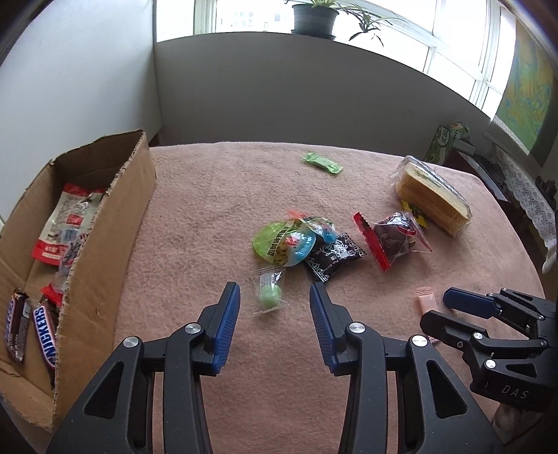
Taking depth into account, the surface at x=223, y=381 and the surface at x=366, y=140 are 86.4 cm apart.
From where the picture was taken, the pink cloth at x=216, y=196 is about 20.4 cm away.
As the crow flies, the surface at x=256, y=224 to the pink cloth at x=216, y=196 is 5.3 cm.
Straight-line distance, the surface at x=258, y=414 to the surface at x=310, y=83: 76.5 cm.
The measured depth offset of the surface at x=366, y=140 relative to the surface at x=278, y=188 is 51.4 cm.
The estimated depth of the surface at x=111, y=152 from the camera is 17.8 cm.
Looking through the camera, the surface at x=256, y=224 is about 18.7 cm away.
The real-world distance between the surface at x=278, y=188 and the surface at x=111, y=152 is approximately 19.9 cm.
